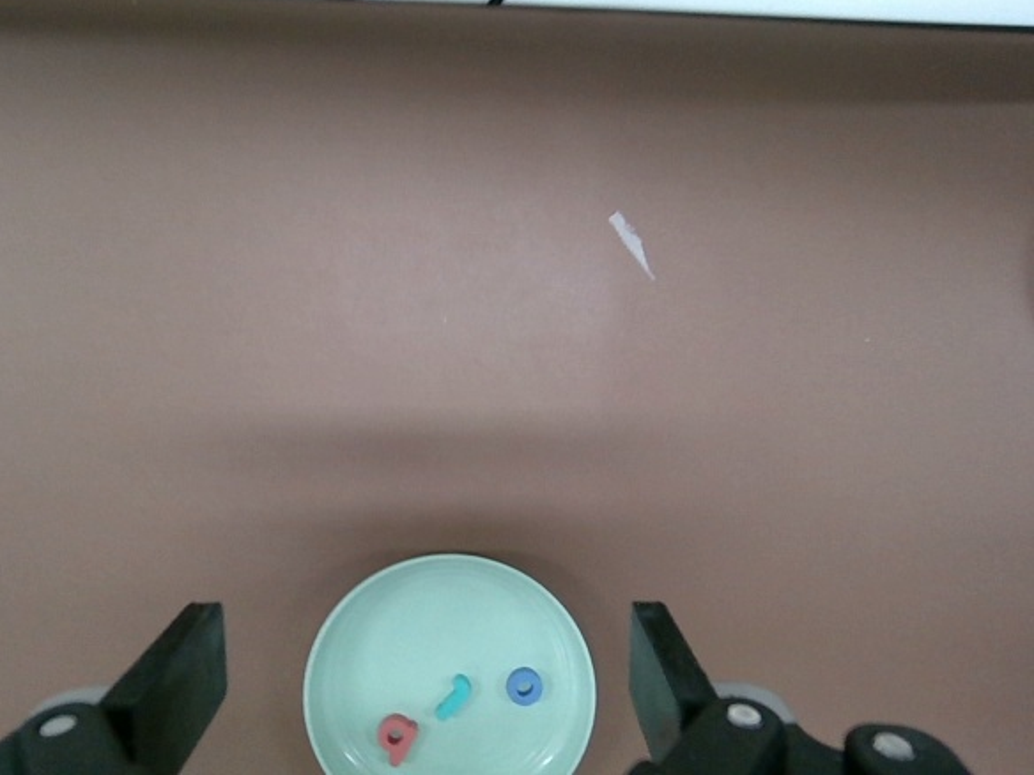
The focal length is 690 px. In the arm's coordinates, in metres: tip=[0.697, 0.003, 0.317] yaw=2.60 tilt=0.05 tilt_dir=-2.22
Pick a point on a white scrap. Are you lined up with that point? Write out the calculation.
White scrap: pixel (631, 239)
Where the gripper would land: (457, 429)
Gap right in the image ≈ 0.126 m
Gap up in the image ≈ 0.130 m
Image right, in the arm's axes = (cos(yaw), sin(yaw)) = (cos(2.60), sin(2.60)) = (-0.857, 0.516)
Image up, in the arm's axes = (-sin(yaw), cos(yaw)) = (-0.516, -0.857)
Move = gap right * image right + gap up * image up = 0.126 * (-0.857, 0.516) + 0.130 * (-0.516, -0.857) = (-0.175, -0.046) m
Goal = tip + move = (0.697, 0.003) + (-0.175, -0.046) = (0.522, -0.043) m
Distance to move = sqrt((-0.175)^2 + (-0.046)^2) = 0.181 m
Lined up (within 0.02 m)? 0.181 >= 0.02, so no
